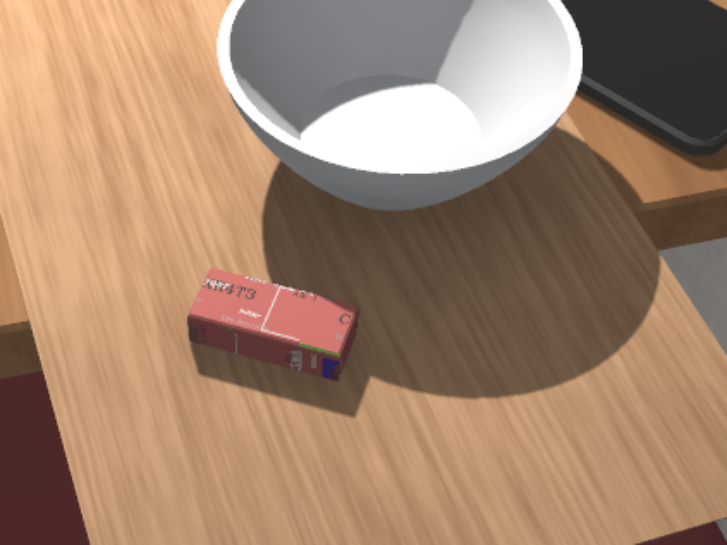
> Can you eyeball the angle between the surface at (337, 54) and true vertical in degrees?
About 37°
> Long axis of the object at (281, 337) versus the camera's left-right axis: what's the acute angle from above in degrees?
About 16°
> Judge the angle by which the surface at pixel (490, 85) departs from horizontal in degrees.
About 53°
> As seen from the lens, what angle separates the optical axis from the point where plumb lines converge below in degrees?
About 41°
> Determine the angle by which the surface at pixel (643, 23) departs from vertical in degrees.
About 90°
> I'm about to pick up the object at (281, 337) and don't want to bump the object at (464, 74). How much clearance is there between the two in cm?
About 3.7 cm
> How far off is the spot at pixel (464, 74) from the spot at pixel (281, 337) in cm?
About 14.6 cm
